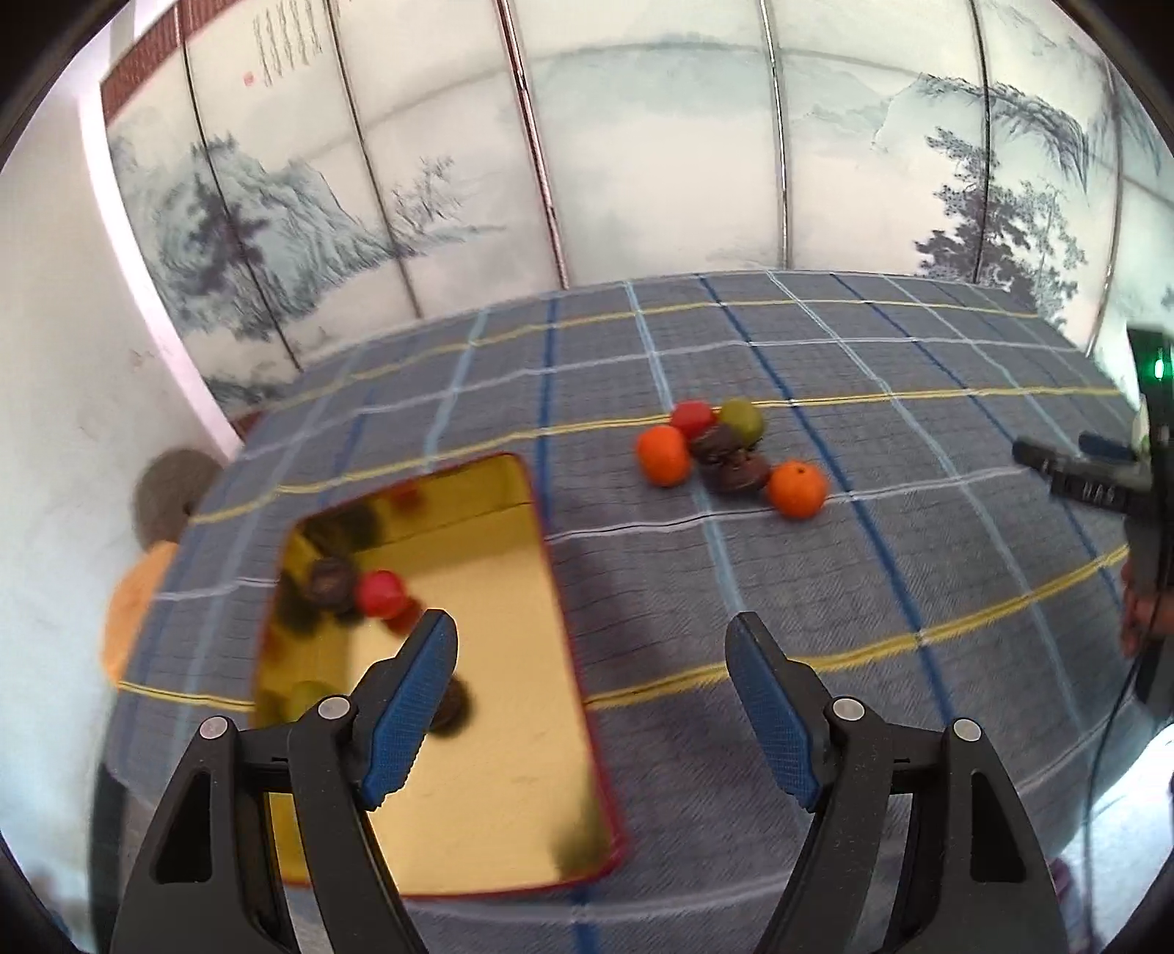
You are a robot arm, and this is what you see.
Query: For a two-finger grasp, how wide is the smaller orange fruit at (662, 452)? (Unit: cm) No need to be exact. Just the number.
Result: 3
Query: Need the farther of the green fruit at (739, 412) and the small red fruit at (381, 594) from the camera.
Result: green fruit
